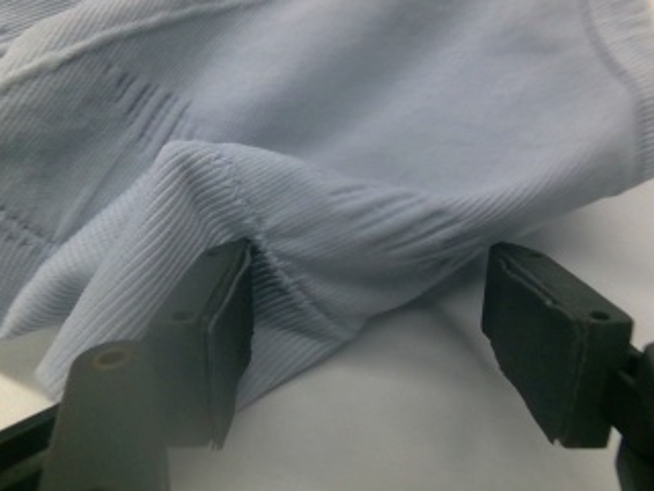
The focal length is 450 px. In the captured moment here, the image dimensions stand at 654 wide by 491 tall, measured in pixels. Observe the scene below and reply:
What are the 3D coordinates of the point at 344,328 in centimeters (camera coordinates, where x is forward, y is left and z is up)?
(10.0, -0.4, -1.9)

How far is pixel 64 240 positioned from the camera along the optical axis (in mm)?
96

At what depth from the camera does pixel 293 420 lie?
0.105 m

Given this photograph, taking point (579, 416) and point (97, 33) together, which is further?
point (97, 33)

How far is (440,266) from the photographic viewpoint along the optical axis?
9.4 cm

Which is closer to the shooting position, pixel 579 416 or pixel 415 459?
pixel 579 416

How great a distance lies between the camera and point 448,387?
10.9 centimetres

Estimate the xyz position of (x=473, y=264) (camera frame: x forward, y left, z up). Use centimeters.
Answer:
(11.0, -3.6, -0.5)

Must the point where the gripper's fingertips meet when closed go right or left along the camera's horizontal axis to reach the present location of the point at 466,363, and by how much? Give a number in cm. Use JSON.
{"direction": "right", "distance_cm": 2.6}

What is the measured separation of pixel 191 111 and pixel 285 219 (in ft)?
0.115

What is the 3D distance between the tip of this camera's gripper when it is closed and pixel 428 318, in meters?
0.023

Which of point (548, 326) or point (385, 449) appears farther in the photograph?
point (385, 449)

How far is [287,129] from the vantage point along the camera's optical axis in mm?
97

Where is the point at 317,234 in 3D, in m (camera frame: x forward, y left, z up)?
(0.086, 0.002, 0.002)

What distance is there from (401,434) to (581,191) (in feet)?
0.214

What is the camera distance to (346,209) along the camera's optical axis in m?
0.085

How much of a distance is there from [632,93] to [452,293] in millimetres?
60

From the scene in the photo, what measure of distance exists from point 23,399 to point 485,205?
0.117 meters

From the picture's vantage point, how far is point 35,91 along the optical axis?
0.284 ft

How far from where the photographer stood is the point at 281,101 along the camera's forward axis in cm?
9.6

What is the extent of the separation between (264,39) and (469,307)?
8.4 cm

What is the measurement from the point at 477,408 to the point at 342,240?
55 millimetres

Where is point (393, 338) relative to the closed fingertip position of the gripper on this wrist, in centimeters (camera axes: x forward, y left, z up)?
(0.3, -0.8, -1.8)

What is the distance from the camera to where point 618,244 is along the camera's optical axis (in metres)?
0.129

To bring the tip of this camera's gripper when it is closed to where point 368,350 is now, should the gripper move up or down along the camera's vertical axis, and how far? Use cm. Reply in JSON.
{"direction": "down", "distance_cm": 2.0}
